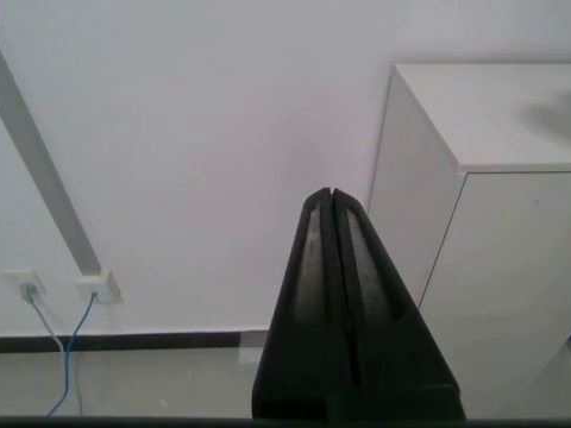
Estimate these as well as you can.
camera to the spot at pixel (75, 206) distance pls ~27.4 in
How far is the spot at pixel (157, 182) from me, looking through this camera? ~26.4 in
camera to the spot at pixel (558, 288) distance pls ~18.1 in
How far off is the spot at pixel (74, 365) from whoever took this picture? ~38.4 in
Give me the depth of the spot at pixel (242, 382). ~36.8 in
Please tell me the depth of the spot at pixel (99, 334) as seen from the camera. ~37.4 in
